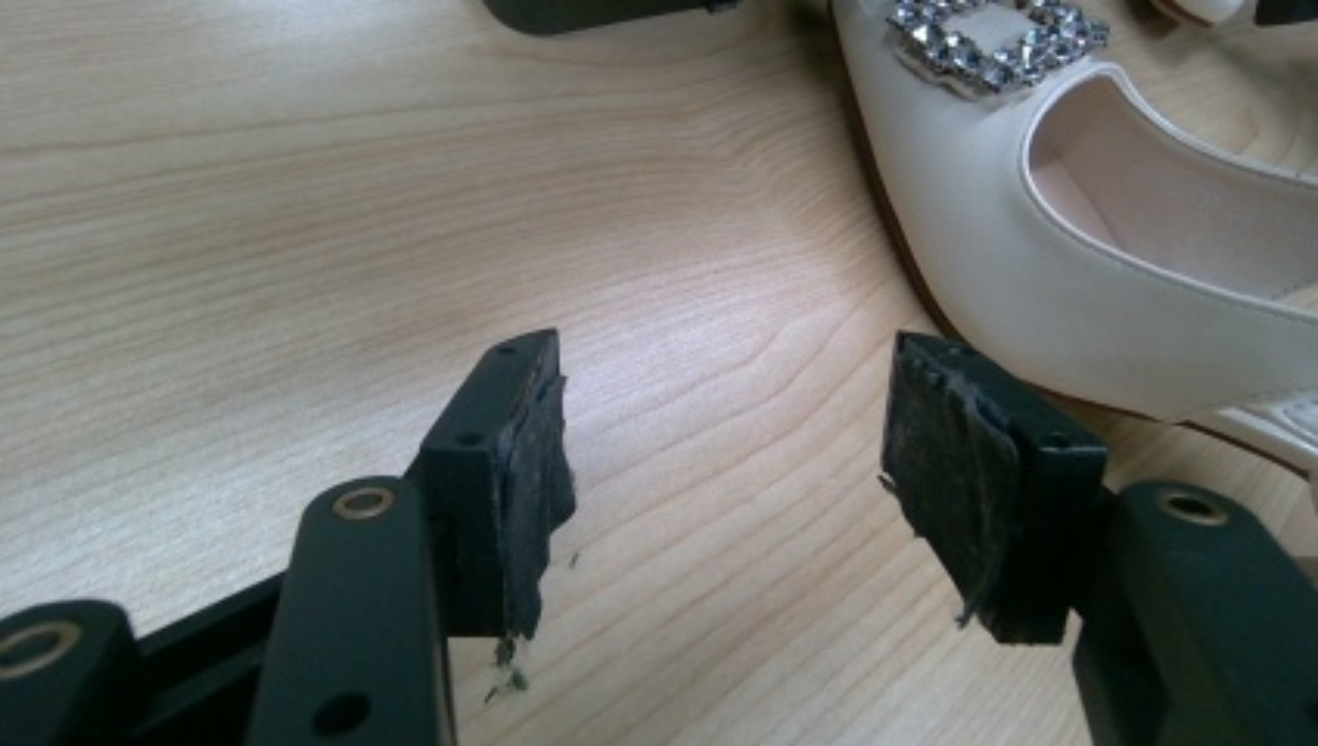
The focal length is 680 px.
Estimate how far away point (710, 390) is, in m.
0.150
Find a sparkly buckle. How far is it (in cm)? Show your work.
Position in the image: (980, 73)
Opposite edges: (899, 49), (1092, 49)
Size in the image = 1092 - 899 = 193 px
Real size ~ 4.9 cm
Distance from the camera = focal length * real size / size in the image = 680 * 4.9 / 193 = 17.3 cm
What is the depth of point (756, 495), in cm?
14.4
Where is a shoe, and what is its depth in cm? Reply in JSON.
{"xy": [1114, 271], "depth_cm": 14.5}
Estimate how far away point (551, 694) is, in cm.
11.6
